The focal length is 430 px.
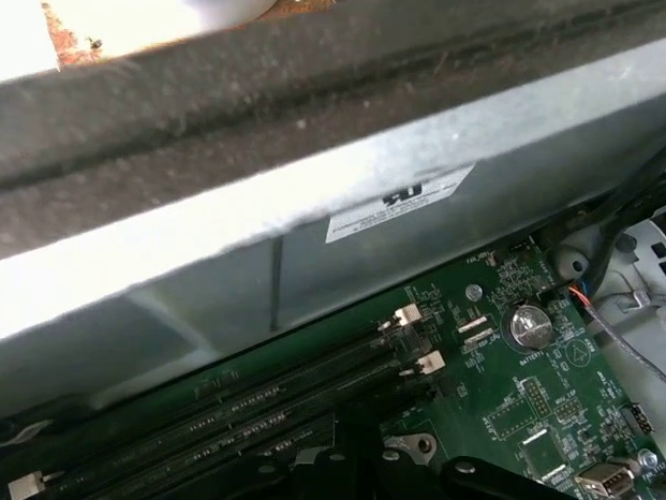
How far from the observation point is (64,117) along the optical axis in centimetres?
3.1

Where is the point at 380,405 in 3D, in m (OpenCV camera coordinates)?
(0.019, 0.062, 0.169)

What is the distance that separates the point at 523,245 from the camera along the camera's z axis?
0.678 ft

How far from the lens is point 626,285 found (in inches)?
9.00

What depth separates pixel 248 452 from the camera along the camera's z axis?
0.520ft

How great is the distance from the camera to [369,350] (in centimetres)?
17.6

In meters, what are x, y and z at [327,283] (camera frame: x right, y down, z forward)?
(-0.002, 0.011, 0.132)

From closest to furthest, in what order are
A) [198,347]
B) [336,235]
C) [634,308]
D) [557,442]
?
[336,235], [198,347], [557,442], [634,308]

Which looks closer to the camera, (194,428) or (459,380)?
(194,428)

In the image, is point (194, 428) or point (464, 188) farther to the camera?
point (194, 428)

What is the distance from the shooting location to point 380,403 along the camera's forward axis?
170 millimetres

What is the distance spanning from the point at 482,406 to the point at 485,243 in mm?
73

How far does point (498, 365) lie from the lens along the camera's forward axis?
185 mm

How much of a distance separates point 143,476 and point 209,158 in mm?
159

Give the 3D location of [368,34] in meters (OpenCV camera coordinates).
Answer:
(0.003, -0.019, 0.038)

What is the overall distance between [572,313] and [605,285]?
1.77 inches

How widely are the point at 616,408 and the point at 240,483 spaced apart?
0.178 meters

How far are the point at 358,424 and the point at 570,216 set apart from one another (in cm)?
14.4

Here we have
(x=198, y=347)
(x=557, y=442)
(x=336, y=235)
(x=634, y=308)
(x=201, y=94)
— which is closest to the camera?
(x=201, y=94)

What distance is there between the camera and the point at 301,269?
0.346 ft

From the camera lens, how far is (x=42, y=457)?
5.87 inches

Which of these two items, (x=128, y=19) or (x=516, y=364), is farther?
(x=128, y=19)

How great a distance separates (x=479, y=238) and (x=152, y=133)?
16.5cm
